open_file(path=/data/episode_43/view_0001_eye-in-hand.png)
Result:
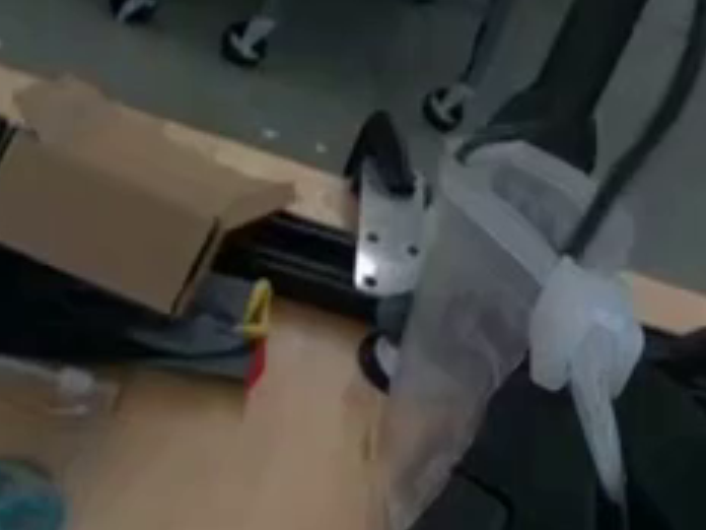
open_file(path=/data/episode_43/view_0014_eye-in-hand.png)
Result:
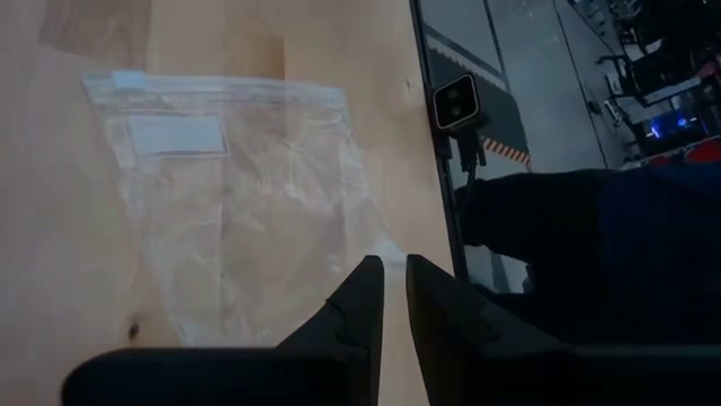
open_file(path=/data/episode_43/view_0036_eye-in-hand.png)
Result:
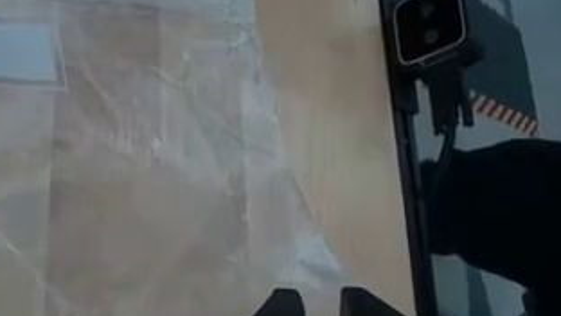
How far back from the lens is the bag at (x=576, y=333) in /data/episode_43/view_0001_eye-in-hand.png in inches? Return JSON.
{"estimate_in": 3.9}

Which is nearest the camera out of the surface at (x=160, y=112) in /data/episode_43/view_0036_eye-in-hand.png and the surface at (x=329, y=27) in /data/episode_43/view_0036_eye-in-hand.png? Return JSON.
{"estimate": "surface at (x=160, y=112) in /data/episode_43/view_0036_eye-in-hand.png"}

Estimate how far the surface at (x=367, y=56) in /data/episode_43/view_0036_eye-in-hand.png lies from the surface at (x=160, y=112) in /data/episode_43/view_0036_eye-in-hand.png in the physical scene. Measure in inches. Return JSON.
{"estimate_in": 6.2}

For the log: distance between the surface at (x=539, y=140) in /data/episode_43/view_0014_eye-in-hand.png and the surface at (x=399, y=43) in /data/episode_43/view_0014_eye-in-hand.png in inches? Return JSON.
{"estimate_in": 97.2}

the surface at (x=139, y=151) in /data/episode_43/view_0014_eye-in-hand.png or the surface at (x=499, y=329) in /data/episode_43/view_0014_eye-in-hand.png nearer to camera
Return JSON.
{"estimate": "surface at (x=499, y=329) in /data/episode_43/view_0014_eye-in-hand.png"}

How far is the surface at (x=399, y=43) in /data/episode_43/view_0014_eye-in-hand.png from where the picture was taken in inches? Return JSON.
{"estimate_in": 14.4}

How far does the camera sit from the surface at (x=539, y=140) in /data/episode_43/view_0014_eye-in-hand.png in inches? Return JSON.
{"estimate_in": 98.9}

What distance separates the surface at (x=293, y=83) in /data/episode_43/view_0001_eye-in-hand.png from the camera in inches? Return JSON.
{"estimate_in": 107.4}

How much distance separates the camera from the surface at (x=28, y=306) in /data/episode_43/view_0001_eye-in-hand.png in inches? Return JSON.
{"estimate_in": 20.9}

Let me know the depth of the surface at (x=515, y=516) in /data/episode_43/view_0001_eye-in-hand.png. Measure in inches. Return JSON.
{"estimate_in": 2.7}

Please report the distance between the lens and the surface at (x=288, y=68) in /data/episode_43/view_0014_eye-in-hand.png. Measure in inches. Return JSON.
{"estimate_in": 10.3}

